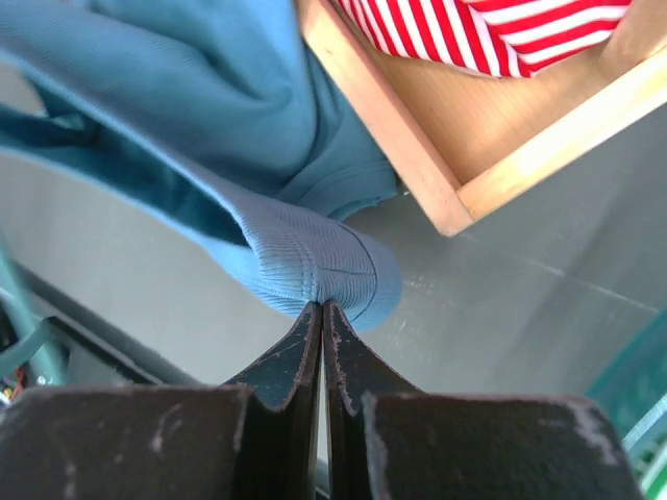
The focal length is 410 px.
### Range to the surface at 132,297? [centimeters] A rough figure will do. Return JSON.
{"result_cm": 35}

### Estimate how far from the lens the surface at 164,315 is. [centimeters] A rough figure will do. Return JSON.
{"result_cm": 33}

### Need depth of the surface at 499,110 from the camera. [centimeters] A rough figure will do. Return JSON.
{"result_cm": 20}

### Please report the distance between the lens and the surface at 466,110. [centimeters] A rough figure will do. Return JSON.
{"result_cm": 21}

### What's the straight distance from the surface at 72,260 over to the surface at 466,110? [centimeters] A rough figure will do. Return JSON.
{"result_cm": 36}

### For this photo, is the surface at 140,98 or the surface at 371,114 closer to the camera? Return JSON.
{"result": "surface at 371,114"}

